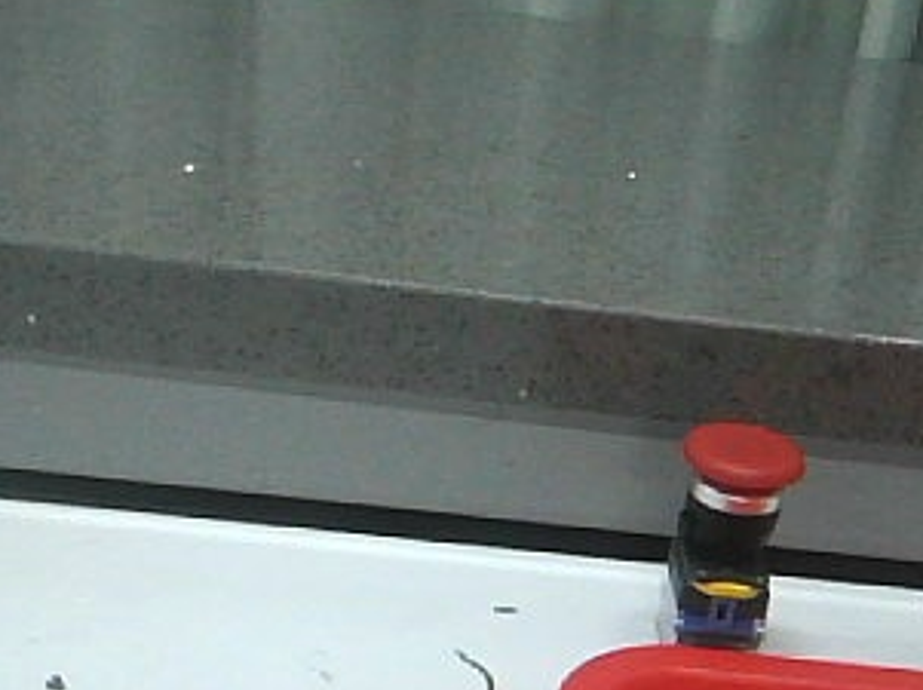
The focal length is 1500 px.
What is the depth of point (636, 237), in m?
0.60
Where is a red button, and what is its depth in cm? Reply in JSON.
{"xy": [743, 458], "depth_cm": 46.4}
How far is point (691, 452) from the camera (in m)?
0.47
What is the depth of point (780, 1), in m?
1.15
